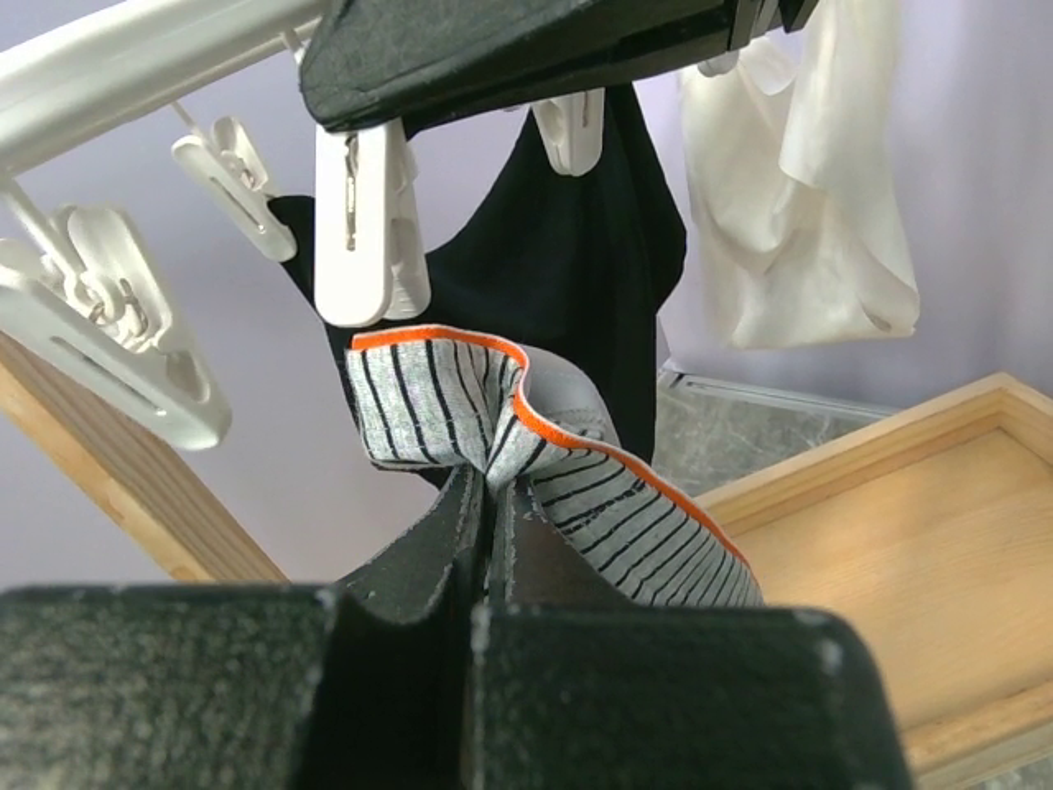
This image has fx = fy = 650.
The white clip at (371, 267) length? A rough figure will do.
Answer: 4 cm
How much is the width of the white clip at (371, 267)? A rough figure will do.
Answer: 2 cm
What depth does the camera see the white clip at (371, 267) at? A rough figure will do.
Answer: 13 cm
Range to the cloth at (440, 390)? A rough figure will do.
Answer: 13 cm
